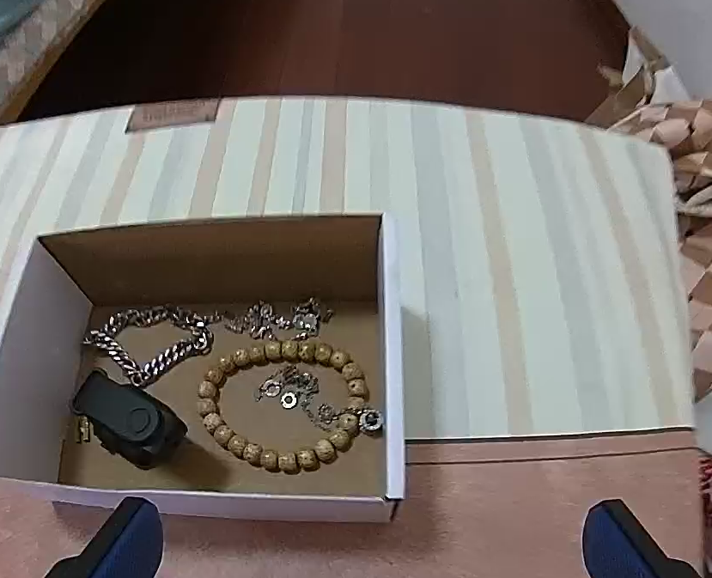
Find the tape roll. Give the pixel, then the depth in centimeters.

This image doesn't seem to have a tape roll in it.

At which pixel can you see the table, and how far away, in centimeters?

(505,251), 29.7 centimeters

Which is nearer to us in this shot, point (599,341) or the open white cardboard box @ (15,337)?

The open white cardboard box @ (15,337).

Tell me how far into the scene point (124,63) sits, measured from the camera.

119.0 centimeters.

